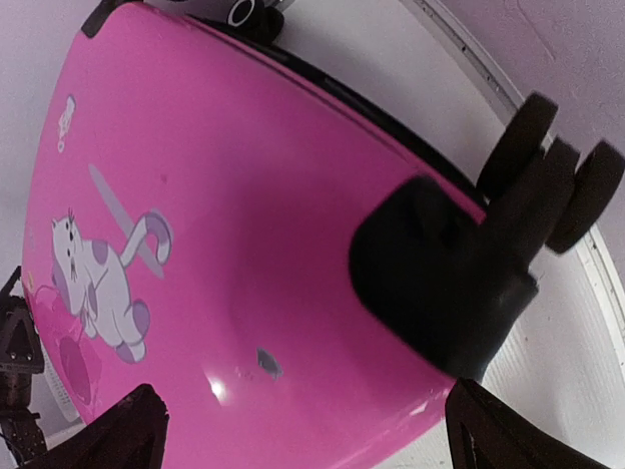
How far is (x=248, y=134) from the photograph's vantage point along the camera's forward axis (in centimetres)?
13.9

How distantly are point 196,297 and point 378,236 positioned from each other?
0.088m

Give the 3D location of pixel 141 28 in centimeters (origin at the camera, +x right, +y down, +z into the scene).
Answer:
(-10.5, -12.7, 16.8)

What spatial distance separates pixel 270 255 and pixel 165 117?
0.288ft

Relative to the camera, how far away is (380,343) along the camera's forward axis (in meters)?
0.114

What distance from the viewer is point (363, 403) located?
122mm

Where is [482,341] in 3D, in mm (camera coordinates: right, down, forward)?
(56, 35, 100)

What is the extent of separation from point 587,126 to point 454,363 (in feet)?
0.672

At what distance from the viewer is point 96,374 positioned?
0.720ft

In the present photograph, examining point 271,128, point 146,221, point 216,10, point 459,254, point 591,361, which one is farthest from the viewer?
point 216,10

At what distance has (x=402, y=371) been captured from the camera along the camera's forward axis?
4.49 inches

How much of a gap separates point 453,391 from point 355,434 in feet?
0.173

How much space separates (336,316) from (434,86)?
27.5 cm

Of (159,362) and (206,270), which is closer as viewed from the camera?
(206,270)

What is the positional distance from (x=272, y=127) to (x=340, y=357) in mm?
94

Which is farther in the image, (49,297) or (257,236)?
(49,297)

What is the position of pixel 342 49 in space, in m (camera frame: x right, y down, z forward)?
(0.033, -0.203, 0.341)

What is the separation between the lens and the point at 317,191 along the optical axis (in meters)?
0.127

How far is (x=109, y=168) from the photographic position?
17.6 cm

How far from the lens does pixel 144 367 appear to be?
183 mm

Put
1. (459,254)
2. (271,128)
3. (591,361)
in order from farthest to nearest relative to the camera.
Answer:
(591,361) → (271,128) → (459,254)

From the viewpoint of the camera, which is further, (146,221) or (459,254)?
(146,221)

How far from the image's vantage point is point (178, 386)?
16.9 centimetres
